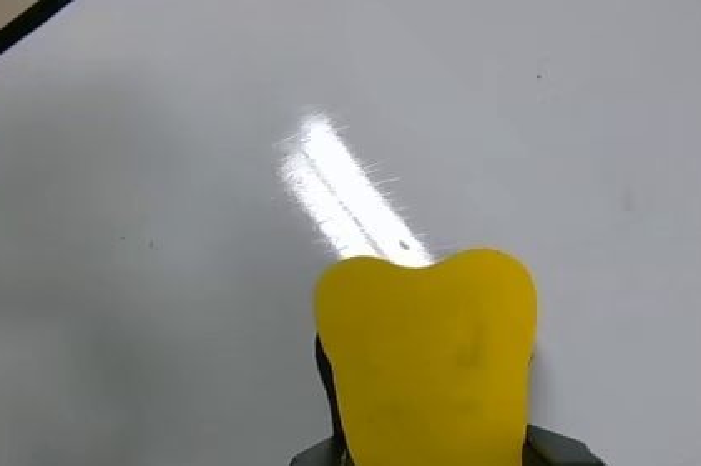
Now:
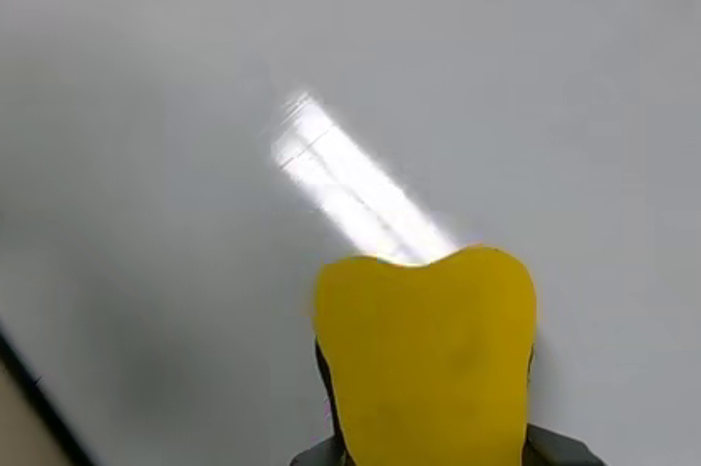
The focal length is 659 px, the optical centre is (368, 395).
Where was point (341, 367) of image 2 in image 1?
moved
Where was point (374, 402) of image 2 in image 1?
moved
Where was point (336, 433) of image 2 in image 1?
on the gripper
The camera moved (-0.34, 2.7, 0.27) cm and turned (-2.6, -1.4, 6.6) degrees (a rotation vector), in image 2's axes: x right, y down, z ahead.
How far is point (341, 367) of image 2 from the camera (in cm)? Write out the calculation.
Match in image 1: it moved, so can't triangulate
Depth by eye ~ 9.3 cm
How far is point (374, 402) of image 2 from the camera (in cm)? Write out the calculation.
Match in image 1: it moved, so can't triangulate
Depth by eye ~ 9.1 cm
